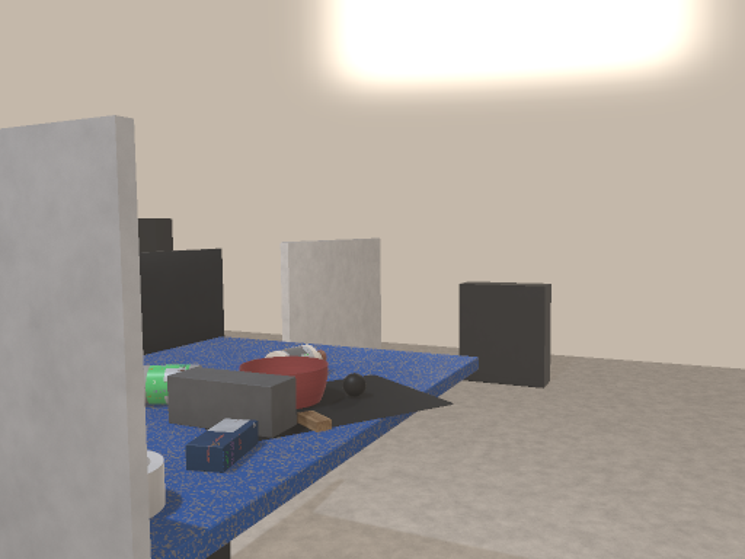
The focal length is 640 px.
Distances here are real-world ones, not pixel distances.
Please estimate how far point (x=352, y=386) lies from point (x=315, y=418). 168 millimetres
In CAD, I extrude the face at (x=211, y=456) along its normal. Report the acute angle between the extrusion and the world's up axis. 90 degrees
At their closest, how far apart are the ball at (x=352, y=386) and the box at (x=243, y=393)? 162 millimetres
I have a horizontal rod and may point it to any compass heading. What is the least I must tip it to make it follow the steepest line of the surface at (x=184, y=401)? 90 degrees
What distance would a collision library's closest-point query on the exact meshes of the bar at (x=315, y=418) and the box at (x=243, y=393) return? 7 millimetres
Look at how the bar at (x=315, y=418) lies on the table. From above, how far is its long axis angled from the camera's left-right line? 56 degrees
